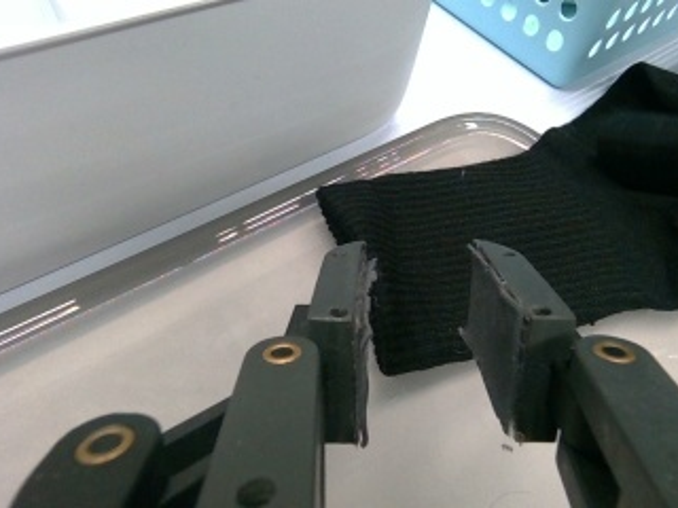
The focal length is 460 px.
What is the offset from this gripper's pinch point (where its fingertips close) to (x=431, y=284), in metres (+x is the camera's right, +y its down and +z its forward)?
(0.011, 0.002, 0.030)

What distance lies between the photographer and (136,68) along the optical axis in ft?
0.370

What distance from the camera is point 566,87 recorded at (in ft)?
0.758

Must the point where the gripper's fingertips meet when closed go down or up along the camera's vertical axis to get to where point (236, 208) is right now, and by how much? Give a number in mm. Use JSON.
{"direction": "up", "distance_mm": 24}

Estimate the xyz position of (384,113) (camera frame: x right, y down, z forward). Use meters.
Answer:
(0.019, -0.059, 0.192)

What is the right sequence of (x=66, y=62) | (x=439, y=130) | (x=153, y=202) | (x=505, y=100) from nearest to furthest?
(x=66, y=62) < (x=153, y=202) < (x=439, y=130) < (x=505, y=100)

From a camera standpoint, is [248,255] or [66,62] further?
[248,255]

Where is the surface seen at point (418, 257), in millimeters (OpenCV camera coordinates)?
(26, 1, 150)

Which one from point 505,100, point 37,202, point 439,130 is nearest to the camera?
point 37,202

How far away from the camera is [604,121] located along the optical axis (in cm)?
19.6

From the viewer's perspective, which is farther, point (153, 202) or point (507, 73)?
point (507, 73)

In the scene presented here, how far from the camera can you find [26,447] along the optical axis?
125 mm

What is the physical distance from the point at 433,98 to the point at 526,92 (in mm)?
51

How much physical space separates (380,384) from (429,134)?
11.2 cm

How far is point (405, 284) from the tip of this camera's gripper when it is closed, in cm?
2.8

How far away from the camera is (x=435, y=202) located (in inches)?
6.49

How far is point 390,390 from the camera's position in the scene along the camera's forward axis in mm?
138

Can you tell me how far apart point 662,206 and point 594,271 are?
1.92 inches

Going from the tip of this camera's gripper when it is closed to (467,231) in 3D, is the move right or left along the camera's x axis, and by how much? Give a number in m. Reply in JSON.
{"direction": "right", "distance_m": 0.028}

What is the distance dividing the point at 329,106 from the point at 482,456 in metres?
0.126

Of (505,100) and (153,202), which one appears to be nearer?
(153,202)

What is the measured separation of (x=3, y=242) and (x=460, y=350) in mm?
132

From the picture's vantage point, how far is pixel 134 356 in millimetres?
140

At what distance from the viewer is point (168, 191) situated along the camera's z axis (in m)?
0.152

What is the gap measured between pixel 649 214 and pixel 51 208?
0.205m

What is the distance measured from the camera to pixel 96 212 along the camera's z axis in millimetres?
141

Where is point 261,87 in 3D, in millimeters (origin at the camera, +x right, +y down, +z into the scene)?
(-23, -50, 141)
